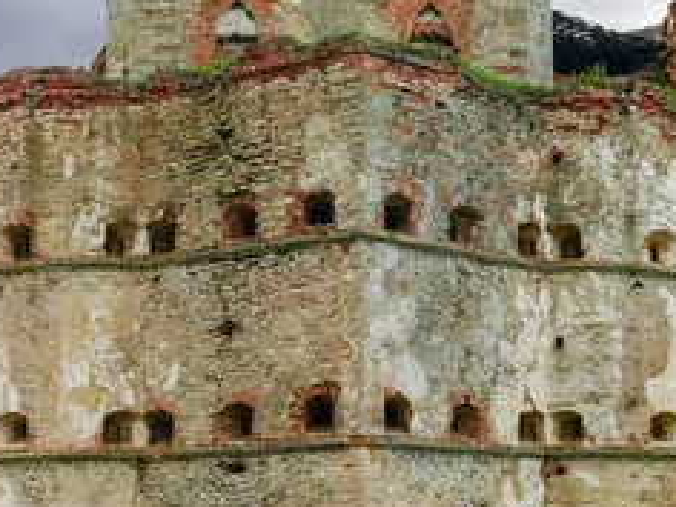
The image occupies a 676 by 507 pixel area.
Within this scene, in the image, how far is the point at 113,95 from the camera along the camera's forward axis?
3589cm

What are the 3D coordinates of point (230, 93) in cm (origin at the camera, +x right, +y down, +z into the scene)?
(-198, -296, 3502)

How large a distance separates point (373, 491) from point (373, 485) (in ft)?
0.32

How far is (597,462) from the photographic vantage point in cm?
3506

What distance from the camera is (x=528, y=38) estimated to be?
133 ft

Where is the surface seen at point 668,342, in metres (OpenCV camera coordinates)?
(6.21, 1.67, 35.88)

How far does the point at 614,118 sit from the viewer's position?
1441 inches

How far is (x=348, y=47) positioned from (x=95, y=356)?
23.9ft

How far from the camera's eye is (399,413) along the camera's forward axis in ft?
108

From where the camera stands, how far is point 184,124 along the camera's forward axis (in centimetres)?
3539

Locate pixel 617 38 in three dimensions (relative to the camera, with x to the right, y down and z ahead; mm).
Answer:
(6496, -4999, 44278)

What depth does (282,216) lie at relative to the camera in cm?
3376

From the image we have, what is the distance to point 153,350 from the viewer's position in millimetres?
34565

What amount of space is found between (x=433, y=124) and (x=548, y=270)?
3.77 metres

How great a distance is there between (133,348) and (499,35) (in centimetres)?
1116

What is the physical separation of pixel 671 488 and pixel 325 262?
26.0ft

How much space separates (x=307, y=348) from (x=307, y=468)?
2.08 meters

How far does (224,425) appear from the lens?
1327 inches
